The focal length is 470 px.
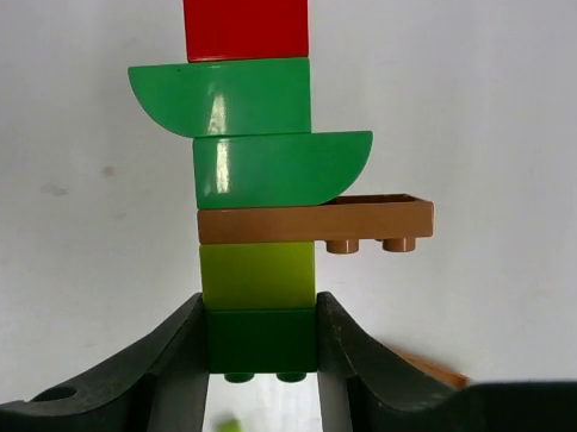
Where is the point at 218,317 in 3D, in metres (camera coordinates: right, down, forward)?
(-0.019, 0.028, 0.128)

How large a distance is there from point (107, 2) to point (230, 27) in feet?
0.580

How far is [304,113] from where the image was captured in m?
0.123

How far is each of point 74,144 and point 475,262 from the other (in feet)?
0.837

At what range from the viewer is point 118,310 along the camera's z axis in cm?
25.4

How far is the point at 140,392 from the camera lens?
74mm

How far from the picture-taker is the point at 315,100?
28.7cm

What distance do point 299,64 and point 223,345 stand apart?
78 mm

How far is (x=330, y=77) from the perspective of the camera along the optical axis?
11.43 inches

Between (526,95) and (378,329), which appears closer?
(378,329)

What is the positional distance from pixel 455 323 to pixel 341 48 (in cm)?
19.0

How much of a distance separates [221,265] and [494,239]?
246mm

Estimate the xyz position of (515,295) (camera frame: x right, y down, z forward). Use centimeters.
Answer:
(15.5, 5.5, 31.9)

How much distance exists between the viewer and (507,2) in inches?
12.79

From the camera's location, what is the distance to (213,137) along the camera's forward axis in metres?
0.123

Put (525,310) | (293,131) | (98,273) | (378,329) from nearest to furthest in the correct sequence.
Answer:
(293,131)
(98,273)
(378,329)
(525,310)

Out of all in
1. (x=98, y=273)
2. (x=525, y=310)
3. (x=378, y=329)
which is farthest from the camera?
(x=525, y=310)

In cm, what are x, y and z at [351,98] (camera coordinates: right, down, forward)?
(3.8, -7.2, 29.3)

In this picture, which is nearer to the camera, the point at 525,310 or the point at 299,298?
the point at 299,298

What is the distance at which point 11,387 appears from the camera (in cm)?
23.8

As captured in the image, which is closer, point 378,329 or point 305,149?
point 305,149

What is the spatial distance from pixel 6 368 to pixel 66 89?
0.151 metres

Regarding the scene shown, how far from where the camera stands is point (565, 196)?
333 mm
